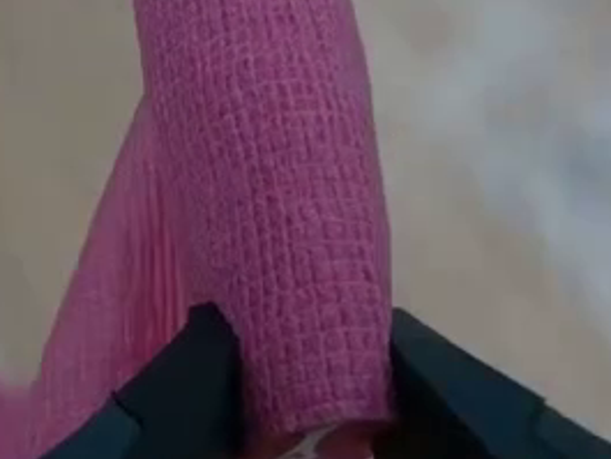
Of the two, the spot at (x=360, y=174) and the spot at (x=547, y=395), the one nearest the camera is the spot at (x=360, y=174).
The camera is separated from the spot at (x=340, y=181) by 4.0 in.
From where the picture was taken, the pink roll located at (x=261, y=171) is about 4.0 in away.
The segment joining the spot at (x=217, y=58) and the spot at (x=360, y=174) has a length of 1.1 in.
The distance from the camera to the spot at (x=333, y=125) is 4.1 in.
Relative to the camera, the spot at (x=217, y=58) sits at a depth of 4.2 in.
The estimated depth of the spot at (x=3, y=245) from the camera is 11.1 in.
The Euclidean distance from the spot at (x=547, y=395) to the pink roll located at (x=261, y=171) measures 7.9 in.
